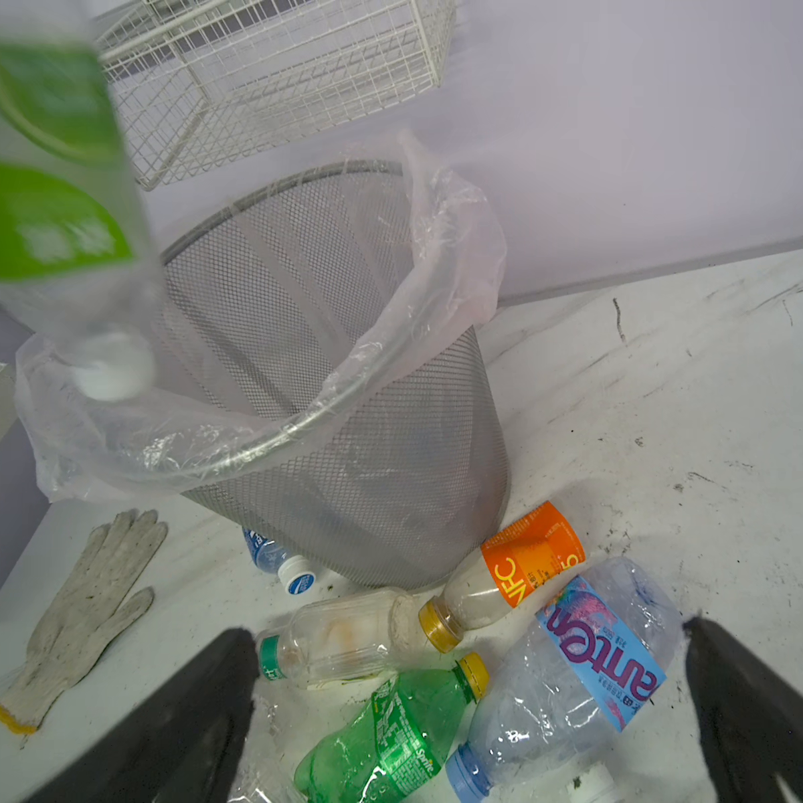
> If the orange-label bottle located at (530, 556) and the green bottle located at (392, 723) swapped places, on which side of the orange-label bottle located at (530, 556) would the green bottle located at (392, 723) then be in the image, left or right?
Right.
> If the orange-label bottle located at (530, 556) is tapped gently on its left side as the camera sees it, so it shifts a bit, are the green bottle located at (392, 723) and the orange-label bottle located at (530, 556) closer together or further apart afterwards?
Further apart.
